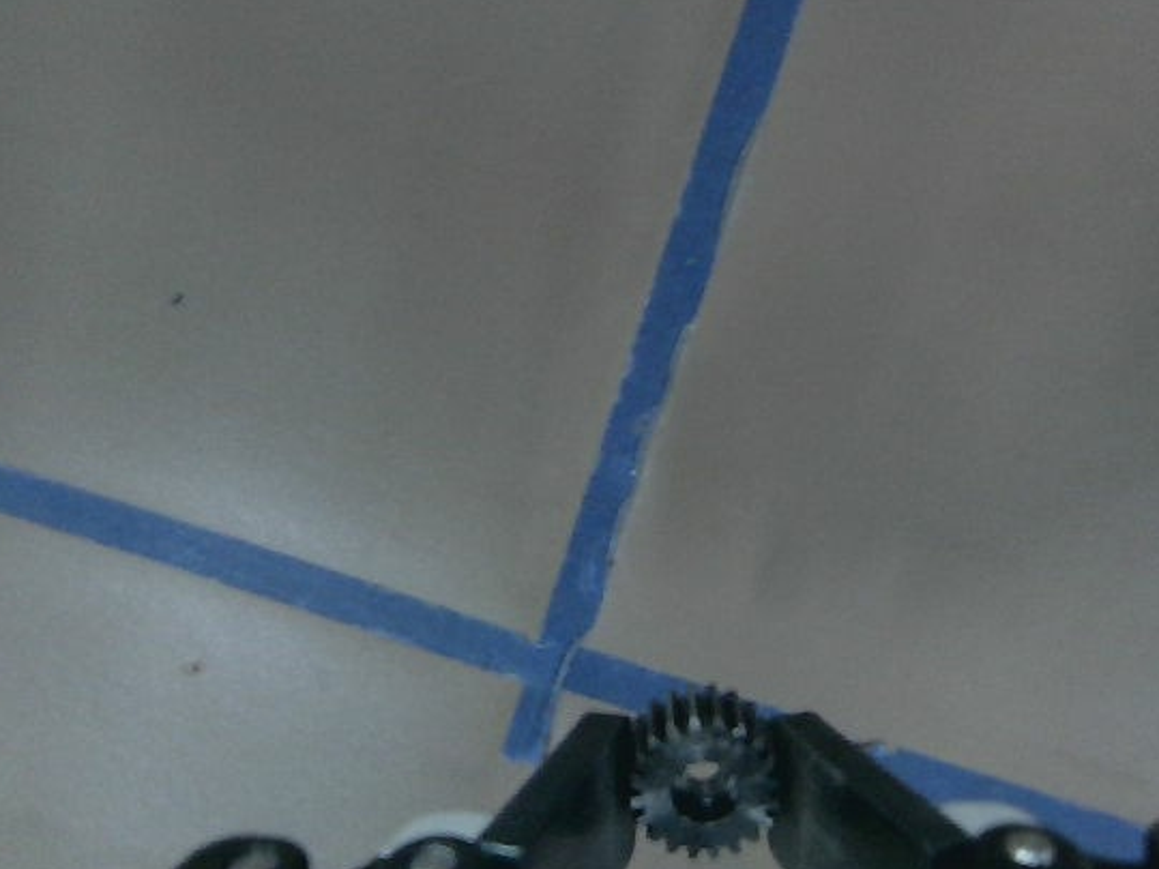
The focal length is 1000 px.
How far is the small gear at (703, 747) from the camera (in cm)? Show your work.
Physical size ≈ 2.3 cm
Opposite edges: (703, 689), (703, 850)
Size in pixels = 850 − 689 = 161 px
Distance = focal length × physical size ÷ size in pixels = 1000 × 2.3 ÷ 161 = 14.3 cm
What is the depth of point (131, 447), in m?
0.205
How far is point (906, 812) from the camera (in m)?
0.119
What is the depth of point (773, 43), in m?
0.186
